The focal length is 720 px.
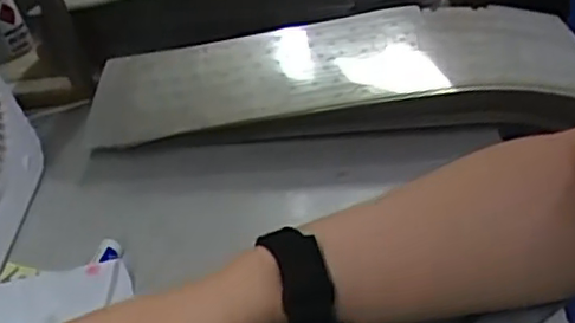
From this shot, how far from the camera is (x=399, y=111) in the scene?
1.893 feet

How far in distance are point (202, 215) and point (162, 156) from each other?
0.07 meters

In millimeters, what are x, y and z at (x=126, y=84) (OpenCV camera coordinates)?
(-151, -72, 687)

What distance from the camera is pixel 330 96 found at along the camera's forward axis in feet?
1.93

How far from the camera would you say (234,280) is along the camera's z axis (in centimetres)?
37.5

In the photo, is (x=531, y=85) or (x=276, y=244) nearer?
(x=276, y=244)

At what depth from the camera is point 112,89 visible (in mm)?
693

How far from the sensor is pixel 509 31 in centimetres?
64.5

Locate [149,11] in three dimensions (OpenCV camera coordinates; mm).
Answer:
(-150, -164, 797)

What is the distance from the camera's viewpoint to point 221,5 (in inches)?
31.63

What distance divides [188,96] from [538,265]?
35.3cm

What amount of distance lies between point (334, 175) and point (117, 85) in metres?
0.24

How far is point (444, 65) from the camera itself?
0.58 metres

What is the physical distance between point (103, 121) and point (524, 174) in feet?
1.27

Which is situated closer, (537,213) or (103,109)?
(537,213)

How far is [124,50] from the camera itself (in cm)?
78.2

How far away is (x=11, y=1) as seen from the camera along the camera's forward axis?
87.9cm

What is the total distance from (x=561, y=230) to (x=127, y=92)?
423 millimetres

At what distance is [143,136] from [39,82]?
26.7 cm

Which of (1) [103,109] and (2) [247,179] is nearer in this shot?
(2) [247,179]

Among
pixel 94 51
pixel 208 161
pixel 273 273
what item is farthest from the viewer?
pixel 94 51

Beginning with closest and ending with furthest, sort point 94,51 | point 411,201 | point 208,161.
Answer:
point 411,201
point 208,161
point 94,51

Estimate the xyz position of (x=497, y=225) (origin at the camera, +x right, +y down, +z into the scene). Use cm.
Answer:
(11.9, 3.6, 40.0)
